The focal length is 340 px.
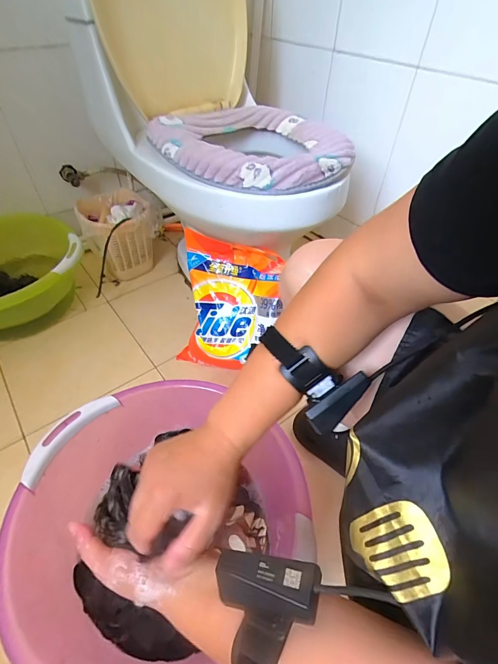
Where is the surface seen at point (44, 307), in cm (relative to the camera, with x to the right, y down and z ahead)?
(-54.7, -6.6, 91.2)

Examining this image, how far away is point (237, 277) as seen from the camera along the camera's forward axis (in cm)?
77.7

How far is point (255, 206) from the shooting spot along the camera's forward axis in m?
0.601

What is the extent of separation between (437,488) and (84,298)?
1057 mm

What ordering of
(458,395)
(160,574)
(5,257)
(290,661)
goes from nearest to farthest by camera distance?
(458,395)
(290,661)
(160,574)
(5,257)

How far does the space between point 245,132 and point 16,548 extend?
909 mm

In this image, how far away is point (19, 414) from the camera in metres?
0.754

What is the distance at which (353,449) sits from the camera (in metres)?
0.244

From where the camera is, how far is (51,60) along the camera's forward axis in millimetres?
922

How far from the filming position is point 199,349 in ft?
2.604

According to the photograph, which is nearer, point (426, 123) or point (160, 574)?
point (160, 574)

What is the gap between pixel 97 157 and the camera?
3.782 ft

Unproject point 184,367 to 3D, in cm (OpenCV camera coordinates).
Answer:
(-15.8, 8.6, 84.1)

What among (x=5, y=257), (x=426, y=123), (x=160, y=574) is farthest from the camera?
(x=5, y=257)

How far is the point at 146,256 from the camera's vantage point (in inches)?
41.90

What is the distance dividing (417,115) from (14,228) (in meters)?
1.133

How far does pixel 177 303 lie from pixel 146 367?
0.813 feet

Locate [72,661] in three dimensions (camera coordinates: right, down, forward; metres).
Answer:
(-0.191, 0.357, 0.369)

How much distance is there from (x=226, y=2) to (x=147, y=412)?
35.79 inches

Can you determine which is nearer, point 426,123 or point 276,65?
point 426,123

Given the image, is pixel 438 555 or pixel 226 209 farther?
pixel 226 209

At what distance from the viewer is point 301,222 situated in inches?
24.33

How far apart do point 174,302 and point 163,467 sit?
2.511ft
